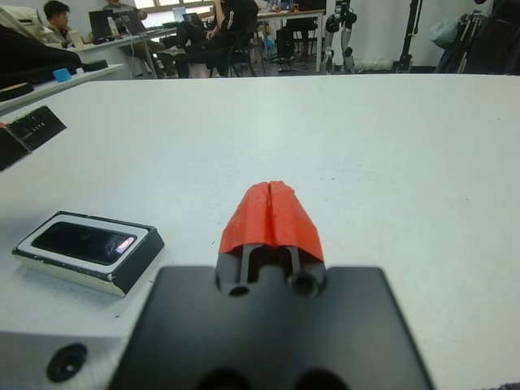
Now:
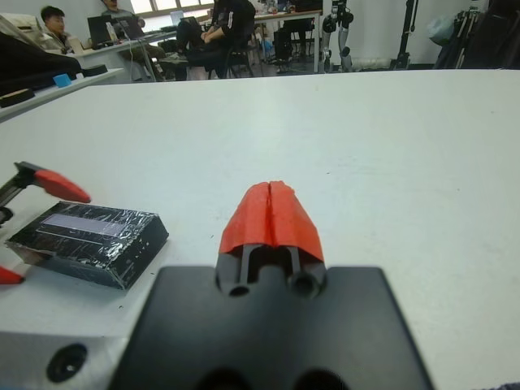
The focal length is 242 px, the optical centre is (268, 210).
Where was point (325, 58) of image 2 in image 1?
[327, 58]
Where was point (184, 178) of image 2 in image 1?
[183, 180]
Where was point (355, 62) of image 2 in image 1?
[357, 63]
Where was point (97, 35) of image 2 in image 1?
[99, 29]
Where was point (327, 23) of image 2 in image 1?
[330, 22]
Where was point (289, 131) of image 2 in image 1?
[291, 133]
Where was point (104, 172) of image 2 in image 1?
[103, 172]
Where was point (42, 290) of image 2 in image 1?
[38, 294]
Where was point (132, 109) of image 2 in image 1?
[132, 106]
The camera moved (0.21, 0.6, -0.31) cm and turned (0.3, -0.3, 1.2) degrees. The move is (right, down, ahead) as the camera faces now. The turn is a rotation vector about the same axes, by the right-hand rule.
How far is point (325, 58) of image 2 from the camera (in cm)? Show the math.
Match in image 1: (327, 58)
Lens distortion: small
Without the rotation = (327, 58) rotated by (-0.3, 0.3, -1.2) degrees = (325, 58)
Parallax in x = 325 - 325 = 0 px, too small to triangulate
Depth ~ 282.4 cm
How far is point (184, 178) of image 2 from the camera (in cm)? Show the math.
Match in image 1: (183, 180)
Lens distortion: small
Without the rotation = (183, 180) rotated by (-0.3, 0.3, -1.2) degrees = (184, 183)
Parallax in y = 183 - 178 = 5 px, too small to triangulate
Depth ~ 27.7 cm
